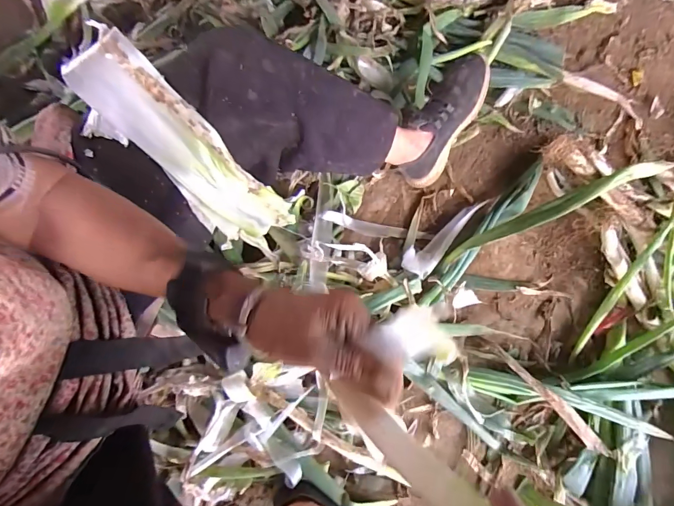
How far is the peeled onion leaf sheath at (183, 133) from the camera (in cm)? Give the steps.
Opposite edges: (76, 55), (271, 257)
Physical size ≈ 31.0 cm
Size in the image = √((271 - 76)² + (257 - 55)²) = 281 px
Focal length ≈ 380 px
Distance from the camera = focal length × physical size / size in the image = 380 × 31.0 / 281 = 41.9 cm
